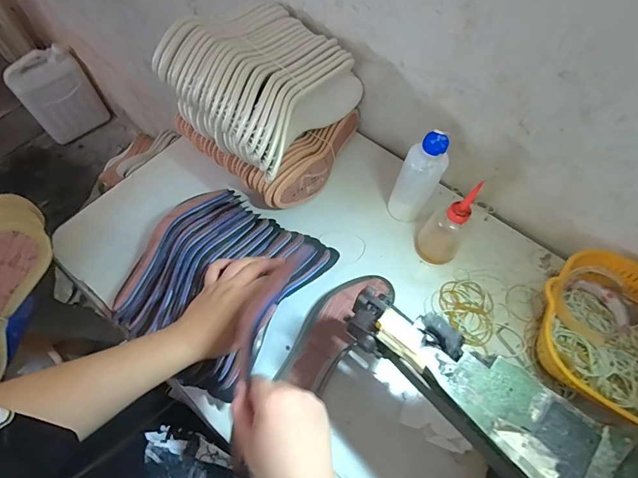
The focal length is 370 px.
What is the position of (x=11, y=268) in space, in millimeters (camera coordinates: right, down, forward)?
(-399, 38, 475)

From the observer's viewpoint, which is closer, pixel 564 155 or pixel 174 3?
pixel 564 155

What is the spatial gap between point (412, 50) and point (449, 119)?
0.11 metres

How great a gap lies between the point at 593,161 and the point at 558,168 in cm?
4.1

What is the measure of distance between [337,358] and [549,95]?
419 mm

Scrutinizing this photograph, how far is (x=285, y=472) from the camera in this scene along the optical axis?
0.30 m

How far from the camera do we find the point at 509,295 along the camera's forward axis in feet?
1.87

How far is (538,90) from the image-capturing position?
0.46 m

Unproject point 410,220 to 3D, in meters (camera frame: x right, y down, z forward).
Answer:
(0.152, -0.031, 0.621)

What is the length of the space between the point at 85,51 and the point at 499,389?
5.167ft

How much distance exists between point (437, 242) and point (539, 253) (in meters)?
0.17

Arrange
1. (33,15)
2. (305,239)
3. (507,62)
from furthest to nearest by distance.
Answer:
1. (33,15)
2. (305,239)
3. (507,62)

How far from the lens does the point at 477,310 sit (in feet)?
1.82

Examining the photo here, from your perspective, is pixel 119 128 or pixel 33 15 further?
pixel 119 128

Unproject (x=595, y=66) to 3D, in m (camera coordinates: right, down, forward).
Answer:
(0.296, -0.185, 0.406)

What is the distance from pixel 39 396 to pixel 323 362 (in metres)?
0.31

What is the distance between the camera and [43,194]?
149.0 cm

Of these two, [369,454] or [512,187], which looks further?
[512,187]

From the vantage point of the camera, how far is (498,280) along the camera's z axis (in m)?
0.58

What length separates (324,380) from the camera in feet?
1.62

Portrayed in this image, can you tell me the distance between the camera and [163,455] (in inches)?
14.80

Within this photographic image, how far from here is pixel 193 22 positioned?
0.52 metres

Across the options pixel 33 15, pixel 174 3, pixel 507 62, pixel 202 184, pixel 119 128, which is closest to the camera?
pixel 507 62
